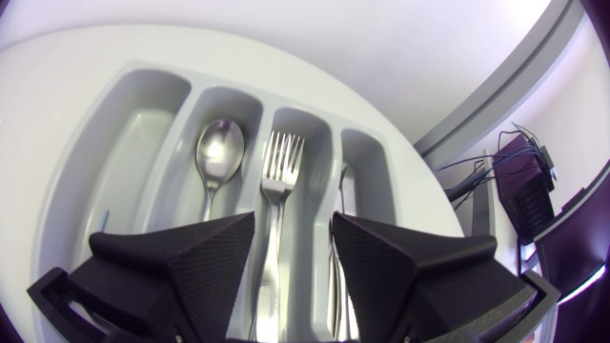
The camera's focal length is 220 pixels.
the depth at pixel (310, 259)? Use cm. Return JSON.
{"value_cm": 16.1}
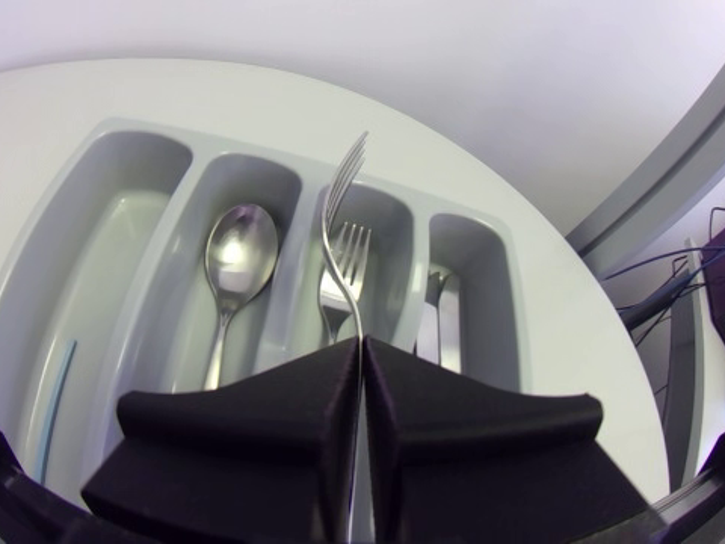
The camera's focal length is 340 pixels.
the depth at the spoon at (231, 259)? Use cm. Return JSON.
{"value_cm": 18.6}
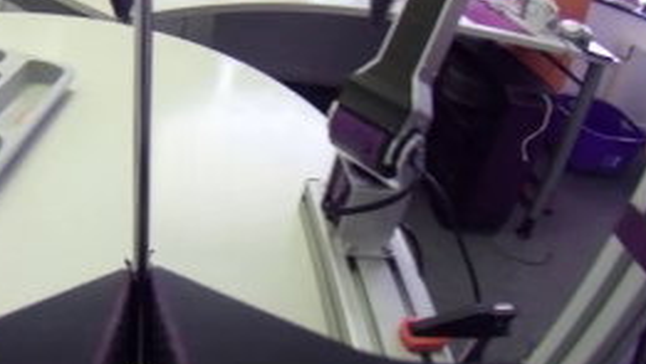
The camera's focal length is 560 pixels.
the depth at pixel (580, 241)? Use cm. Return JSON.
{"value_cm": 217.1}
